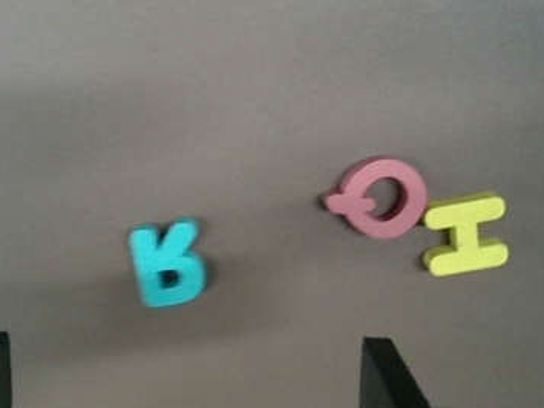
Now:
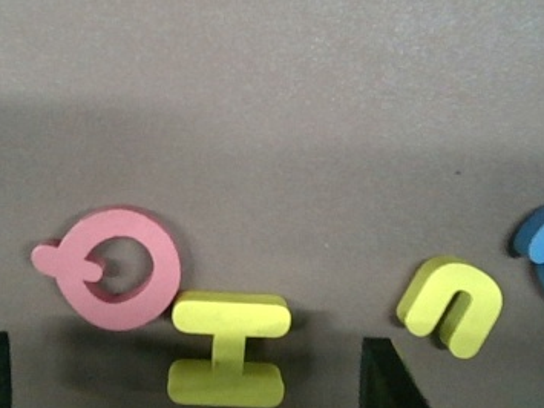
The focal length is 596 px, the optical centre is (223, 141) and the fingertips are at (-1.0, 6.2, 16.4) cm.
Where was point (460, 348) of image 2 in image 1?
out of view
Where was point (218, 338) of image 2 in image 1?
[458, 228]
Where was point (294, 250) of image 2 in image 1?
[496, 158]
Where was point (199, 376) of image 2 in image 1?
[449, 255]
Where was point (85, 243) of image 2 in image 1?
[359, 187]
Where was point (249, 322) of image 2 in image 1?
[477, 213]
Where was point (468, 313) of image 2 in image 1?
out of view
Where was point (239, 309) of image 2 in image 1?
[469, 206]
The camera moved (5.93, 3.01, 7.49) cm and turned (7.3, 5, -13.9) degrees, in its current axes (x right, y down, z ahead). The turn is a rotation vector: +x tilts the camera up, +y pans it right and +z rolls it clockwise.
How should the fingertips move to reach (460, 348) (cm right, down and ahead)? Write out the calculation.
Same point in image 1: out of view, so can't triangulate
Estimated depth ≈ 16.2 cm
Right of the camera = (x - centre x) · depth / focal length = (460 - 223) · 16.2 / 596 = 6.4 cm
Down from the camera = (y - centre y) · depth / focal length = (348 - 141) · 16.2 / 596 = 5.6 cm
From the fingertips = (right, down, depth) - fingertips = (6.4, 5.6, 16.2) - (-1.0, 6.2, 16.4) = (7.4, -0.6, -0.2) cm
Would closing now pinch that exact spot? no
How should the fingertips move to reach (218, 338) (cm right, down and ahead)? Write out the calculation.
Same point in image 1: (458, 228)
Lens distortion: small
Without the rotation = (458, 228) rotated by (-7.3, -5, 13.9) degrees = (370, 352)
Disparity in x = 370 - 218 = 152 px
Pixels from centre = 370 - 223 = 147 px
Depth = (focal length · move right - pixels from centre · move ahead) / disparity = (596 · 5.93 - 147 · 7.49) / 152 = (3534.28 - 1101.03) / 152 = 2433.25 / 152 = 16.0 cm
Right of the camera = (x - centre x) · depth / focal length = (218 - 223) · 16.0 / 596 = -0.1 cm
Down from the camera = (y - centre y) · depth / focal length = (338 - 141) · 16.0 / 596 = 5.3 cm
From the fingertips = (right, down, depth) - fingertips = (-0.1, 5.3, 16.0) - (-1.0, 6.2, 16.4) = (0.9, -0.9, -0.4) cm
Would closing now pinch that exact spot? yes
